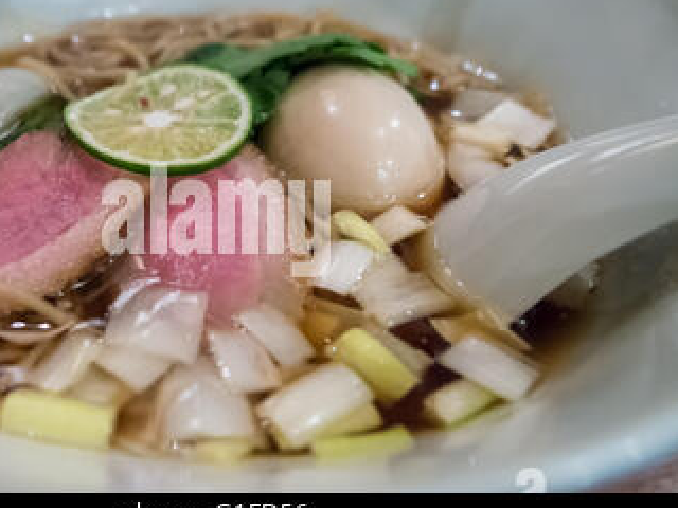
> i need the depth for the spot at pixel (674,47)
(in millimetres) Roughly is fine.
About 251 millimeters from the camera.
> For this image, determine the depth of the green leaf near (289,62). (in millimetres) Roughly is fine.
That's 265 millimeters.
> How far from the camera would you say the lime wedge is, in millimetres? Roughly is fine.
It's roughly 236 millimeters from the lens.
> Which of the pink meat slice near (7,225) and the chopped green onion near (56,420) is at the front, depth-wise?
Pretty sure it's the chopped green onion.
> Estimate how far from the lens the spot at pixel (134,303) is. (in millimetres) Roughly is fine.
About 216 millimeters from the camera.
